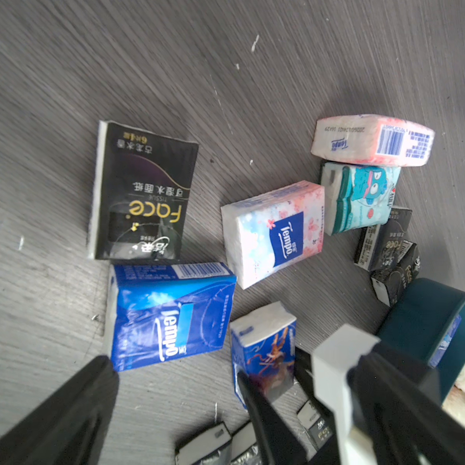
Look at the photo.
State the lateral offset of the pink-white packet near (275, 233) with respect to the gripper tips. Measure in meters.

0.030 meters right

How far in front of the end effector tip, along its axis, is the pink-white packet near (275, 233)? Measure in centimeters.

8.9 centimeters

